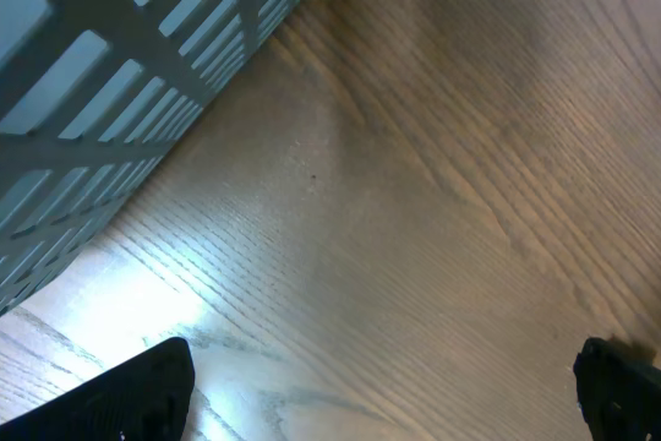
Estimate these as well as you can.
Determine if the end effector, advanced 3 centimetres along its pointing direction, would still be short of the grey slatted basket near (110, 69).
yes

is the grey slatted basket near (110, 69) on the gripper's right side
no

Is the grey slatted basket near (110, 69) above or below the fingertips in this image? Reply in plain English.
In the image, the grey slatted basket near (110, 69) is above the fingertips.

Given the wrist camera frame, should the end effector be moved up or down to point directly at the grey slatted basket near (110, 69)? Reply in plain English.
Seen from the hand camera, aiming at the grey slatted basket near (110, 69) calls for a shift up.

